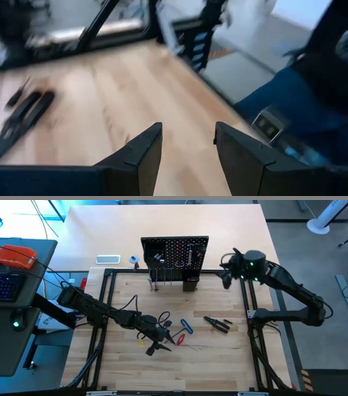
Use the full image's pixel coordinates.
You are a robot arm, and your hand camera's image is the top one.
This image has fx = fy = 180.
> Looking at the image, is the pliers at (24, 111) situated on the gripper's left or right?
left
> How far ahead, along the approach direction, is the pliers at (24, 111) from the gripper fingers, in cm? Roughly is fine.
20cm
